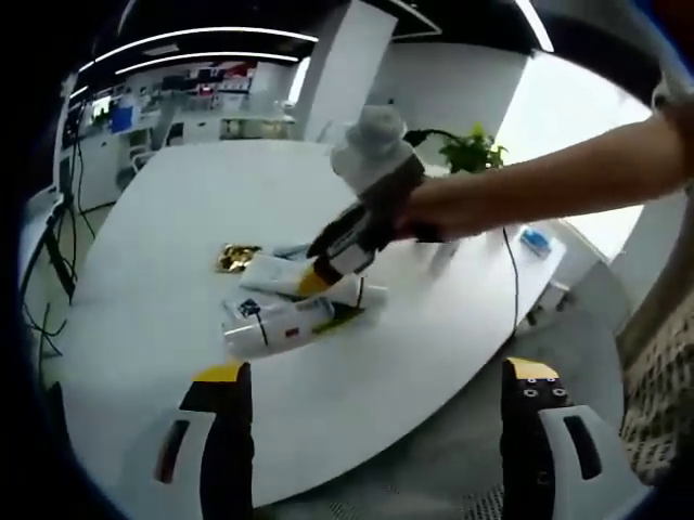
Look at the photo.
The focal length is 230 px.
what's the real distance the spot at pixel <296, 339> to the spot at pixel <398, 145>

0.215 m or so.

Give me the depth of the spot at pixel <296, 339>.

Maybe 0.232 m.

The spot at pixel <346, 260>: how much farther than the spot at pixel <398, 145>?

About 0.052 m.

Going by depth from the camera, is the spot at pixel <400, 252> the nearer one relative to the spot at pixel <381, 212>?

No

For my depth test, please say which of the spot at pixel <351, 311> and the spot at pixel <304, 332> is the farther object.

The spot at pixel <351, 311>, I'd say.

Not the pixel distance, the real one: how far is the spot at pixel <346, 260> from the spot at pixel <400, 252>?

Around 0.238 m, point to point.

